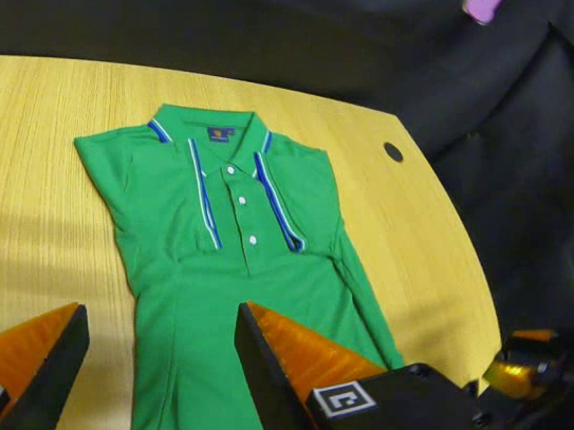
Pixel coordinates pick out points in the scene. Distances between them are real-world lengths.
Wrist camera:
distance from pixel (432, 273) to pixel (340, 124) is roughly 13.4 in
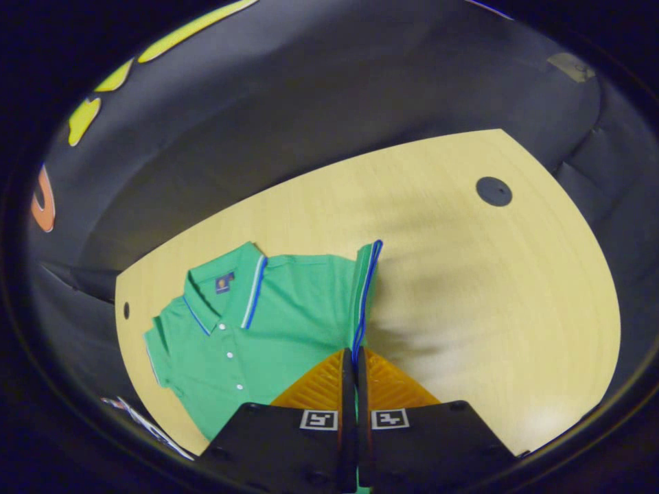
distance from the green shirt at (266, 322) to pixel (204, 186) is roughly 10.0 in
